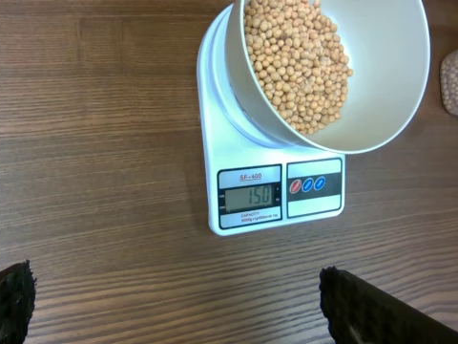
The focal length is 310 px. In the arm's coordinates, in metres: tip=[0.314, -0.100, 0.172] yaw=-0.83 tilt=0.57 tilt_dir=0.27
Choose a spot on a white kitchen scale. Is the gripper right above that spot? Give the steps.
White kitchen scale: at (274, 180)
Where the gripper would land: (126, 219)
Offset right in the image: about 0.136 m
Offset up in the image: about 0.037 m
Image right, in the arm's axes = (cos(yaw), sin(yaw)) = (cos(-0.83), sin(-0.83)) = (0.675, -0.738)
Image up, in the arm's axes = (-sin(yaw), cos(yaw)) = (0.738, 0.675)
Move = offset right * image right + offset up * image up = 0.136 * (0.675, -0.738) + 0.037 * (0.738, 0.675) = (0.119, -0.075) m
New position = tip + move = (0.314, -0.100) + (0.119, -0.075) = (0.433, -0.175) m
Distance to move = sqrt(0.119^2 + (-0.075)^2) = 0.141 m
Lined up (within 0.02 m)? 0.141 >= 0.02, so no
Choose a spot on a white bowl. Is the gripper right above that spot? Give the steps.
White bowl: at (382, 32)
Where the gripper would land: (126, 219)
Offset right in the image: about 0.208 m
Offset up in the image: about 0.164 m
Image right, in the arm's axes = (cos(yaw), sin(yaw)) = (cos(-0.83), sin(-0.83)) = (0.675, -0.738)
Image up, in the arm's axes = (-sin(yaw), cos(yaw)) = (0.738, 0.675)
Move = offset right * image right + offset up * image up = 0.208 * (0.675, -0.738) + 0.164 * (0.738, 0.675) = (0.261, -0.043) m
New position = tip + move = (0.314, -0.100) + (0.261, -0.043) = (0.575, -0.143) m
Distance to move = sqrt(0.261^2 + (-0.043)^2) = 0.265 m
Lined up (within 0.02 m)? 0.265 >= 0.02, so no
